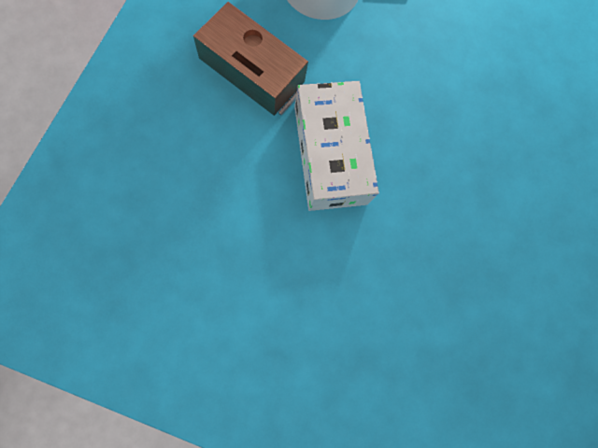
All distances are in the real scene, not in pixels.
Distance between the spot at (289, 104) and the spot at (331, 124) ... 9.1 cm
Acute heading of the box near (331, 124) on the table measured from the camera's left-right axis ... 83 degrees
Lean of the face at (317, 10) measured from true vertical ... 1 degree
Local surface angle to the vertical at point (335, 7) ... 1 degree
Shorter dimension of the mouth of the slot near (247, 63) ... 1.0 cm
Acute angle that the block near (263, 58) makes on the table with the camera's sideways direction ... 38 degrees
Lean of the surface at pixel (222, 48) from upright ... 90 degrees
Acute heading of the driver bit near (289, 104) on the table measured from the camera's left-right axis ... 52 degrees
